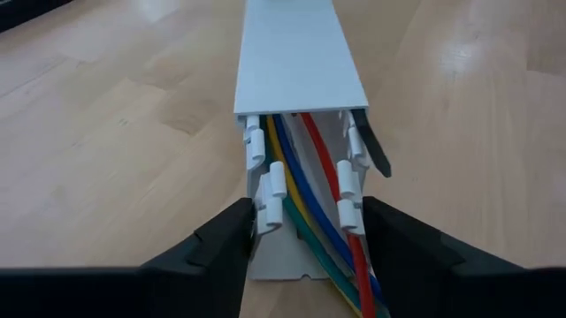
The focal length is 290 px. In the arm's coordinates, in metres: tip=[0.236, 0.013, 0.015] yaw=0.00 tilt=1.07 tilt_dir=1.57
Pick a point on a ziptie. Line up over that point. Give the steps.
Ziptie: at (374, 147)
Spot straight below the gripper: (311, 211)
Gap right in the picture ≈ 0.020 m
Gap up in the picture ≈ 0.008 m
Picture right, in the arm's axes = (cos(yaw), sin(yaw)) = (cos(0.00), sin(0.00)) = (1.000, 0.000)
Picture up, in the arm's axes = (-sin(yaw), cos(yaw)) = (0.000, 1.000)
Move = gap right · picture right + gap up · picture up = 0.020 · (1.000, 0.000) + 0.008 · (0.000, 1.000) = (0.020, 0.008) m
New position = tip + move = (0.236, 0.013) + (0.020, 0.008) = (0.256, 0.021) m
Distance to move = √(0.020² + 0.008²) = 0.022 m
Lined up before moving (within 0.02 m)? 0.022 ≥ 0.02, so no
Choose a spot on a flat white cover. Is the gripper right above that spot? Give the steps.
Flat white cover: at (296, 57)
Spot straight below the gripper: (311, 211)
Gap right in the picture ≈ -0.005 m
Gap up in the picture ≈ 0.051 m
Picture right, in the arm's axes = (cos(yaw), sin(yaw)) = (cos(0.00), sin(0.00)) = (1.000, 0.000)
Picture up, in the arm's axes = (-sin(yaw), cos(yaw)) = (0.000, 1.000)
Move = gap right · picture right + gap up · picture up = -0.005 · (1.000, 0.000) + 0.051 · (0.000, 1.000) = (-0.005, 0.051) m
New position = tip + move = (0.236, 0.013) + (-0.005, 0.051) = (0.231, 0.064) m
Distance to move = √((-0.005)² + 0.051²) = 0.051 m
Lined up (within 0.02 m)? 0.051 ≥ 0.02, so no
